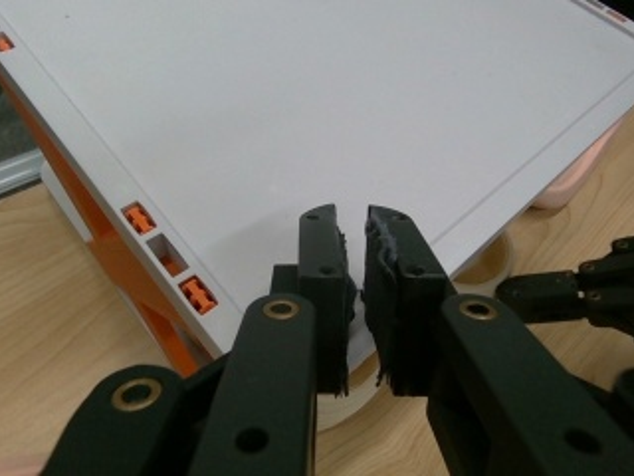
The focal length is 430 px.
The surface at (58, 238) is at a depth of 0.286 metres.
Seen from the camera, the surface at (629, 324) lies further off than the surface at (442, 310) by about 0.137 metres.
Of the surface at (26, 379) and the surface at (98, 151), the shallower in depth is the surface at (98, 151).
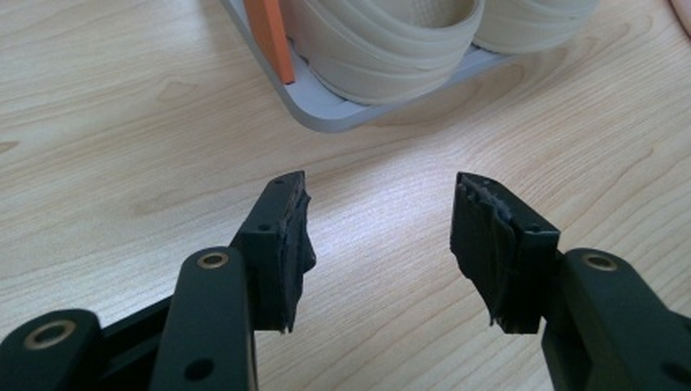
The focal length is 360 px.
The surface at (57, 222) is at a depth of 0.150 metres.
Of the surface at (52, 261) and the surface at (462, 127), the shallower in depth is the surface at (52, 261).
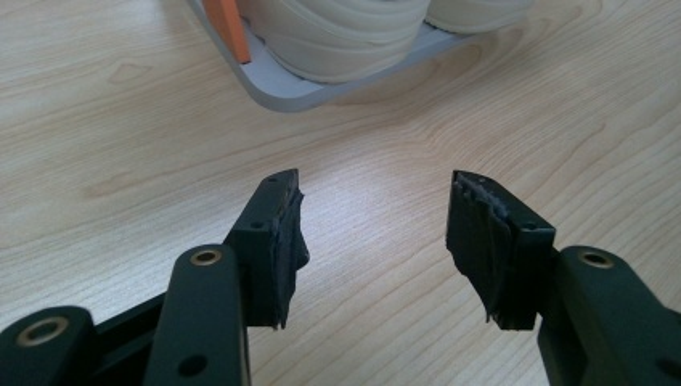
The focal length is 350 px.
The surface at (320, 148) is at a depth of 0.187 metres.
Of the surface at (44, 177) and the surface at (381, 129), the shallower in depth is the surface at (44, 177).
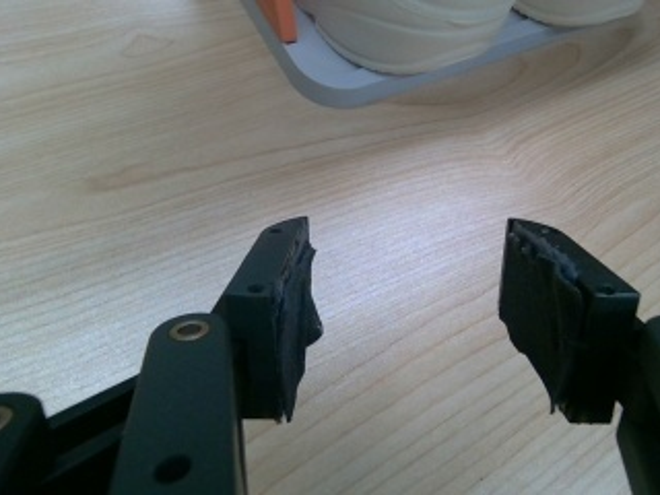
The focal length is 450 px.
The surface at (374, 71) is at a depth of 0.193 metres.
